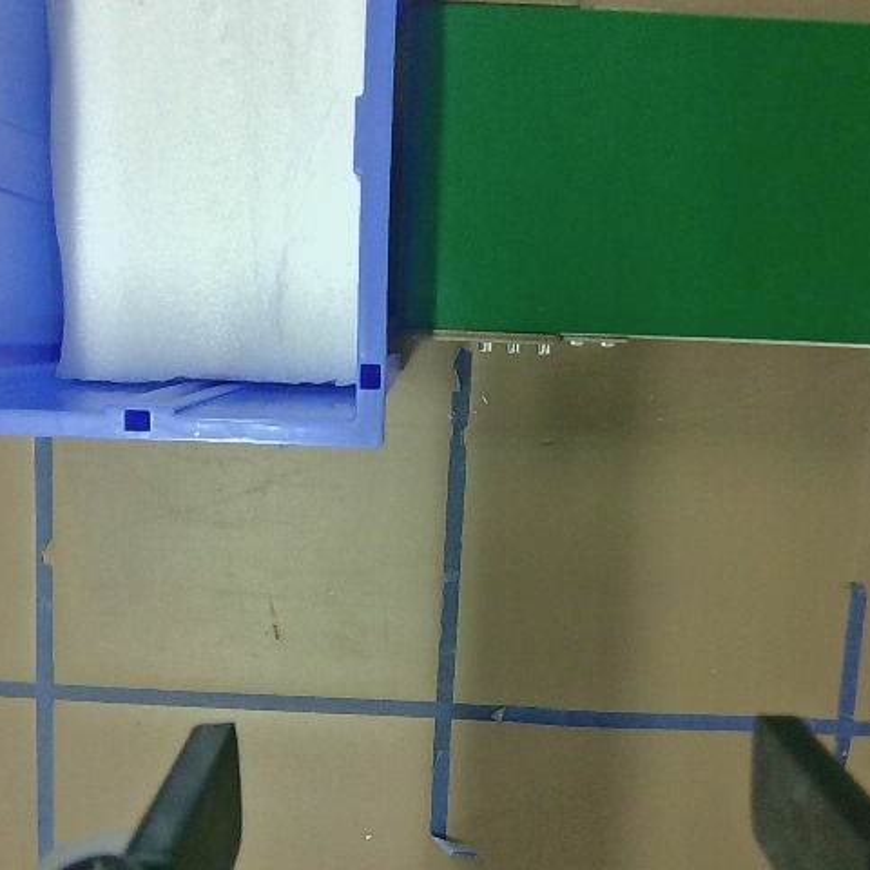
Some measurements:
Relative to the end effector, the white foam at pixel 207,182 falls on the left.
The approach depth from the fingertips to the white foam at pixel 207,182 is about 0.291 meters.
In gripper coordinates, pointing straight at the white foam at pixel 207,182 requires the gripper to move up.
